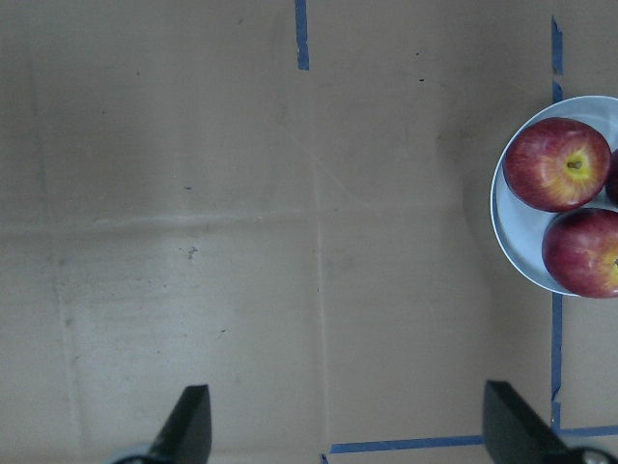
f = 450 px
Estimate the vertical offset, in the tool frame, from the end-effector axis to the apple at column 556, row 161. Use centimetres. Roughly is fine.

It's 9 centimeters up.

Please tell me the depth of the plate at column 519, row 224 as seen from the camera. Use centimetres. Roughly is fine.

The plate sits about 42 centimeters away.

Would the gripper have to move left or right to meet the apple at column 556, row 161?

Pretty sure it's right.

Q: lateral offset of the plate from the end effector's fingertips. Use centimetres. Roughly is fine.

Estimate: 18 centimeters right.

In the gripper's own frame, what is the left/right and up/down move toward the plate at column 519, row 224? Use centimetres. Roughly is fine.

The gripper should go 18 centimeters right and 4 centimeters up.

